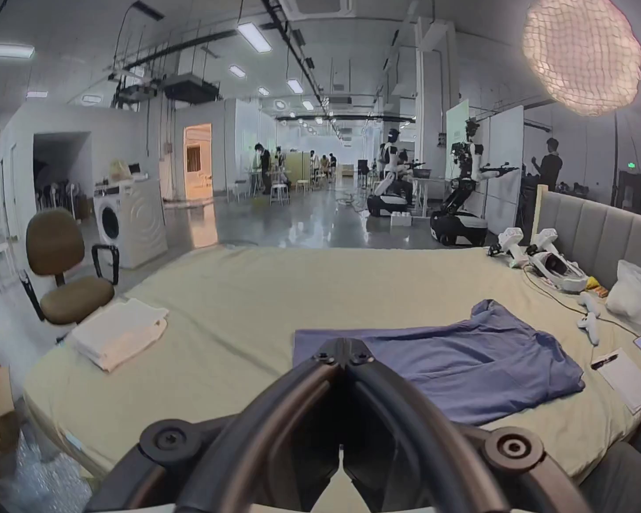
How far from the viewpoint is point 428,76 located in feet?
15.526

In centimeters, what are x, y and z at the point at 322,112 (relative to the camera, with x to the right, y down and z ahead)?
(-4.0, -454.9, 702.3)

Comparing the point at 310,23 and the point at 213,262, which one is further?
the point at 310,23

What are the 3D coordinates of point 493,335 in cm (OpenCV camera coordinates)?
(44.1, 21.8, 52.4)

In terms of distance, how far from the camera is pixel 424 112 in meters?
5.096

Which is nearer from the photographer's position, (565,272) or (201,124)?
(565,272)

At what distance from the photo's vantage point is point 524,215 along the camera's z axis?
325.3 centimetres

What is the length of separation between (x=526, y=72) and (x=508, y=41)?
1.318 m

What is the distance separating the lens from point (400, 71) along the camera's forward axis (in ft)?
18.983

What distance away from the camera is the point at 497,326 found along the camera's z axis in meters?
0.549

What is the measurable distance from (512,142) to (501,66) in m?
5.841

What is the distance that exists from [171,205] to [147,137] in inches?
91.73

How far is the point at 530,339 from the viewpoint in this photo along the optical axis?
0.477 metres

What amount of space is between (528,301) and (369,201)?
3.785 meters

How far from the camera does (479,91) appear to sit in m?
5.503

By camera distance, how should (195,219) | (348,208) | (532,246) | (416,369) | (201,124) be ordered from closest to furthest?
(416,369) → (532,246) → (195,219) → (348,208) → (201,124)

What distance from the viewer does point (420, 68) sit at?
15.710 ft

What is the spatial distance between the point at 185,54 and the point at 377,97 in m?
6.192

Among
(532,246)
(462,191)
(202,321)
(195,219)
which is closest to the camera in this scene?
(202,321)

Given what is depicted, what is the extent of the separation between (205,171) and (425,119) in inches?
249.27

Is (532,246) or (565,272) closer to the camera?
(565,272)

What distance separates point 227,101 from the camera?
592.1 cm

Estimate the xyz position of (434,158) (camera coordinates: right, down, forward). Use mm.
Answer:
(2781, -2390, 5363)
